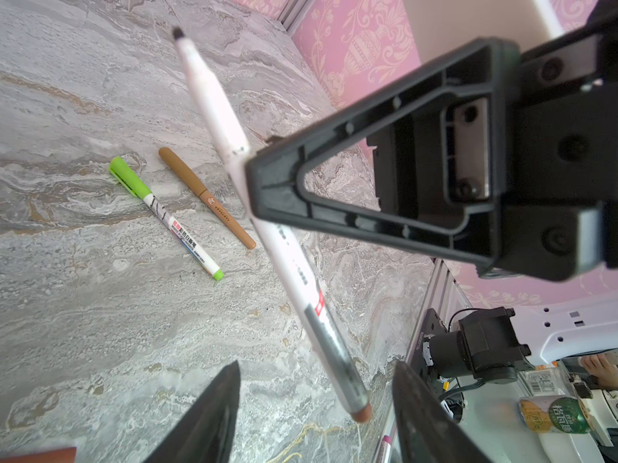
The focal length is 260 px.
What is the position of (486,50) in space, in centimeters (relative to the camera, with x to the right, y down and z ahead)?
(5.1, -4.8, 7.2)

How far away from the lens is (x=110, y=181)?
241mm

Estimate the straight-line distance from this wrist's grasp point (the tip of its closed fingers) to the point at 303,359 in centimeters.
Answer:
21.7

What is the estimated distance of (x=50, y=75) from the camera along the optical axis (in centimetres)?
24.6

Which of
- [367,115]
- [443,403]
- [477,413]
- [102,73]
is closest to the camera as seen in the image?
[367,115]

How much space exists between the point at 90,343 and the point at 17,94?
0.675 ft

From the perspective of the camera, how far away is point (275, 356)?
275 mm

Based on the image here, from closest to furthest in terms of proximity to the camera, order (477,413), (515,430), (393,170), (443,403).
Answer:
(393,170) → (443,403) → (477,413) → (515,430)

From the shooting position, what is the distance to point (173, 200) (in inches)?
10.74

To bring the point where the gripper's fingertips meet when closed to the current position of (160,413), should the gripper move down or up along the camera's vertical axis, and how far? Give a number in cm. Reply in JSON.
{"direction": "down", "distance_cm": 7.7}

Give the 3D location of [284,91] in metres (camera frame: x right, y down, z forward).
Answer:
(-0.048, -0.264, 0.521)

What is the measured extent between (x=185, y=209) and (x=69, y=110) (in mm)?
127

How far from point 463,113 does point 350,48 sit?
0.699m

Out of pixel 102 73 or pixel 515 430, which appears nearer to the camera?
pixel 102 73

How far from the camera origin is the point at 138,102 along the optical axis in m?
0.295

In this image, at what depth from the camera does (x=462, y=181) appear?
8.3 centimetres

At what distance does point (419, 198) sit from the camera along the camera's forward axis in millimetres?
96

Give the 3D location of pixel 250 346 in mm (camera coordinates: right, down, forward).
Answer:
(-57, 107, 262)

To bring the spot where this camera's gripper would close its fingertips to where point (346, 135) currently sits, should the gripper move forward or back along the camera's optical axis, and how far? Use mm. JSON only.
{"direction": "back", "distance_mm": 21}

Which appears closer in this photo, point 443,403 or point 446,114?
point 446,114

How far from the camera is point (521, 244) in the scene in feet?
0.260

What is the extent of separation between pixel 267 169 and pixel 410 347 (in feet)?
1.488

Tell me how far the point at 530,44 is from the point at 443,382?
1.544 feet

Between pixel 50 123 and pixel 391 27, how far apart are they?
654mm

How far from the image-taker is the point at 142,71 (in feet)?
1.036

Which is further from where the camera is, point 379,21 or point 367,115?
point 379,21

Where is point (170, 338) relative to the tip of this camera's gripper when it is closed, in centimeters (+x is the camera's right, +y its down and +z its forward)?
(-11.7, 3.5, 12.5)
